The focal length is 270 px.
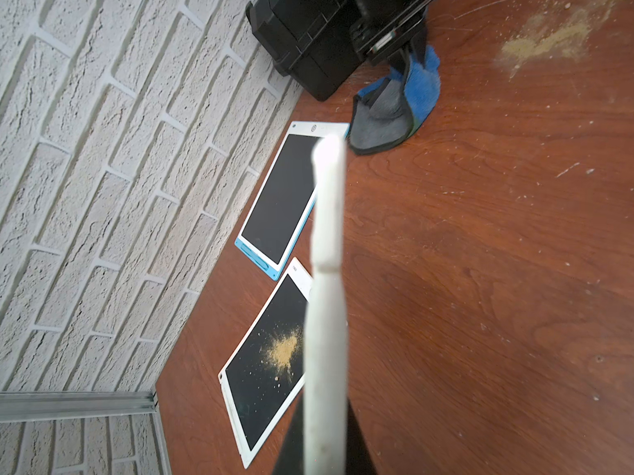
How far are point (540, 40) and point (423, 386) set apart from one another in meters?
0.367

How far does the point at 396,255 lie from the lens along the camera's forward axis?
0.332m

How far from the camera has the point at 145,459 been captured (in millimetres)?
575

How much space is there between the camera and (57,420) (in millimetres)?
553

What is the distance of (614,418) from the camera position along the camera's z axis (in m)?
0.179

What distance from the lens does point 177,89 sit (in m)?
0.534

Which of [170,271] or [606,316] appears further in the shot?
[170,271]

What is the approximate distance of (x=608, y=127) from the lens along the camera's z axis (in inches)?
9.19

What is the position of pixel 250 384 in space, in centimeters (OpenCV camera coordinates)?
(-10.5, 21.9, 43.6)

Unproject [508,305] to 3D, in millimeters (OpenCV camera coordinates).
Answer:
(172, 57, 241)

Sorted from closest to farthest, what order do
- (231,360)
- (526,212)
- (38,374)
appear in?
(526,212), (231,360), (38,374)

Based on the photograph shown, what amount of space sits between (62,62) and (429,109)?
556 millimetres

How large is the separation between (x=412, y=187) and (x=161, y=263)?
0.556m

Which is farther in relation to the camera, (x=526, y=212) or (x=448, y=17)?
(x=448, y=17)

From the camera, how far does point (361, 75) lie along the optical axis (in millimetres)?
492

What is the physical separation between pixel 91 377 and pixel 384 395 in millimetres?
686

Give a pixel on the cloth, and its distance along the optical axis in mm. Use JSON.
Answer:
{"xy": [389, 110], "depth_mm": 407}

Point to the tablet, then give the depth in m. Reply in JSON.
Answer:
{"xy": [272, 352], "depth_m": 0.426}

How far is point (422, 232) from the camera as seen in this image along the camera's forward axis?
1.043 ft
